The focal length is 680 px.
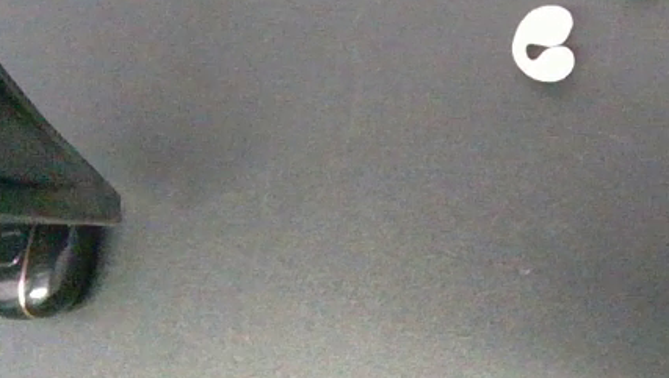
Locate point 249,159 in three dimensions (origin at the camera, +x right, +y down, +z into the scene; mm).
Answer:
(-34, -13, 293)

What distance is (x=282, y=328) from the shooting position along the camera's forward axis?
26.4 centimetres

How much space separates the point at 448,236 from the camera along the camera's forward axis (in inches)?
9.74

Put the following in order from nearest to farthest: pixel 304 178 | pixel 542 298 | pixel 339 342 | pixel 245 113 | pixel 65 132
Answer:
pixel 542 298 < pixel 339 342 < pixel 304 178 < pixel 245 113 < pixel 65 132

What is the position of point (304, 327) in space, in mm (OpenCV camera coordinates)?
(-10, 51, 260)

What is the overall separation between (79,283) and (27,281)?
1.9 centimetres

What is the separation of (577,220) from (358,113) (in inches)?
3.88

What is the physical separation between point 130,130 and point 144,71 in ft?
0.10

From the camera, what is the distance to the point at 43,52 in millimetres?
364

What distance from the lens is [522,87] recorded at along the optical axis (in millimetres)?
253

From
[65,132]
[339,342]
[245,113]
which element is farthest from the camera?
[65,132]

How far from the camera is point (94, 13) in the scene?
0.36m

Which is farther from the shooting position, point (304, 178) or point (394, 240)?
point (304, 178)

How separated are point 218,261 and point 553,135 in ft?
0.47

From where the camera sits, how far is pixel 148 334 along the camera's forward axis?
28.7cm

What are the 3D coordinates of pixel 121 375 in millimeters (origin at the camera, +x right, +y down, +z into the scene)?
(-82, 73, 286)

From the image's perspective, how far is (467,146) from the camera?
0.835ft

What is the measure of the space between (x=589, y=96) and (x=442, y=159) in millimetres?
60

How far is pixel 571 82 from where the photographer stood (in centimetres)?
24.5

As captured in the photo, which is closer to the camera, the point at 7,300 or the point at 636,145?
the point at 636,145

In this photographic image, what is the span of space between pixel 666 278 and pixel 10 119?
9.05 inches

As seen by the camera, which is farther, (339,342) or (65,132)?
(65,132)

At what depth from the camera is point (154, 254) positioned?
0.976 ft
